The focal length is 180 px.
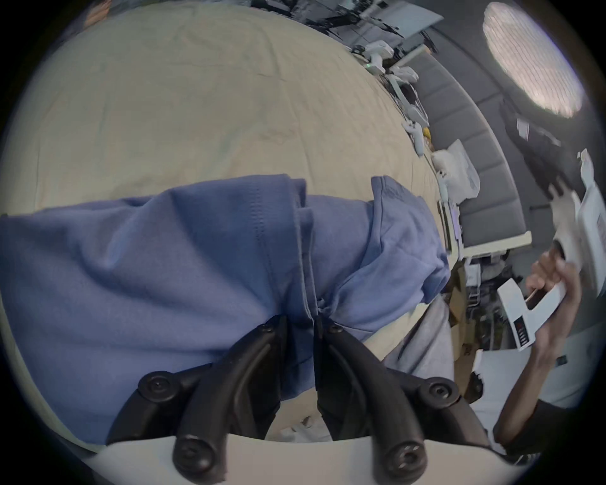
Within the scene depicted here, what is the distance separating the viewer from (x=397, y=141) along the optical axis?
13.44 inches

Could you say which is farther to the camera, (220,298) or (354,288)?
(354,288)

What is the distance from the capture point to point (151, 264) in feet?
0.228

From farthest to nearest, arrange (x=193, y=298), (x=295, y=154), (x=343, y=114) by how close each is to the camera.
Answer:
(x=343, y=114) → (x=295, y=154) → (x=193, y=298)

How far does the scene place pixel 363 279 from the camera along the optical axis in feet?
0.441

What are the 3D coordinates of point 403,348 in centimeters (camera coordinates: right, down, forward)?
(17.4, 18.3, 24.6)

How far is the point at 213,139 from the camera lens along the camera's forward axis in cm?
11.1

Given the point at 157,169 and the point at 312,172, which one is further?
the point at 312,172

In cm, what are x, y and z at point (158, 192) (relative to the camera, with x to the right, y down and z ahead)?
(-9.1, -3.2, 8.6)

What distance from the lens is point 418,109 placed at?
51.0 cm

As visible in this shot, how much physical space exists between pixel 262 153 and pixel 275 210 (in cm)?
7.0

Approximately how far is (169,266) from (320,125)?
207 millimetres

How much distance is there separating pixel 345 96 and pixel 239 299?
36.0 cm

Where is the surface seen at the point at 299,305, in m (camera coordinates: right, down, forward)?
(-0.002, 0.037, 0.100)

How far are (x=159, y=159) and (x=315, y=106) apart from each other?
197mm

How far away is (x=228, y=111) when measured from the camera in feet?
0.396

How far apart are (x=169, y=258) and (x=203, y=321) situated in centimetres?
3.8

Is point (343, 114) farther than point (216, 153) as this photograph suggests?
Yes

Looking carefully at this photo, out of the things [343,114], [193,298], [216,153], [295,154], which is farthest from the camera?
[343,114]

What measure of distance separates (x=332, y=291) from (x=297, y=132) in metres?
0.154

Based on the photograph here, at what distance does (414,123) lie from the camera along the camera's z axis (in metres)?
0.422

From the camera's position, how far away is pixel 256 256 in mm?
96

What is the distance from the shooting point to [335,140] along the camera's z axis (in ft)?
0.636
